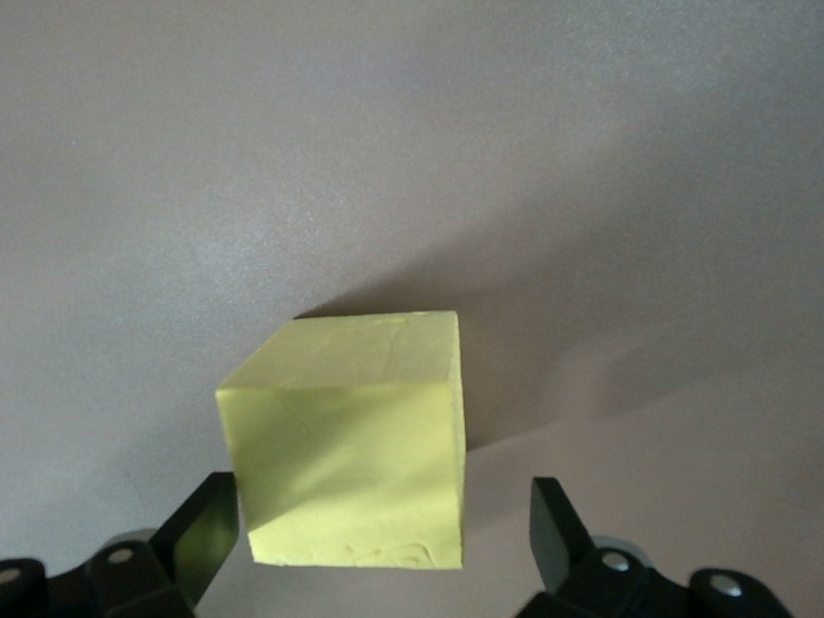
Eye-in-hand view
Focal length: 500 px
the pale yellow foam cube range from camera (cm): 13.0
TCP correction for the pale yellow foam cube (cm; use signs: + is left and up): (0.9, 3.9)
